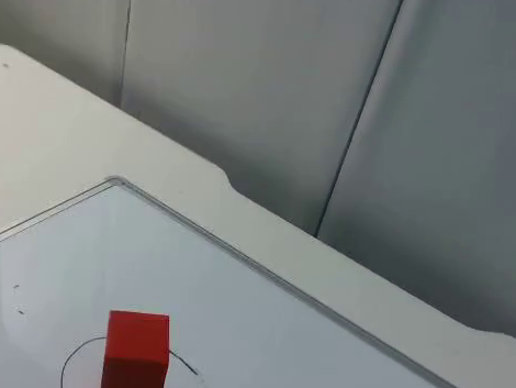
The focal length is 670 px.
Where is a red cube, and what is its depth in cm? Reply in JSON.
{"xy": [135, 345], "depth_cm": 51.4}
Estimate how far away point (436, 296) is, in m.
0.84
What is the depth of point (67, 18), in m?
1.07
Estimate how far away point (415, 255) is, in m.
0.84
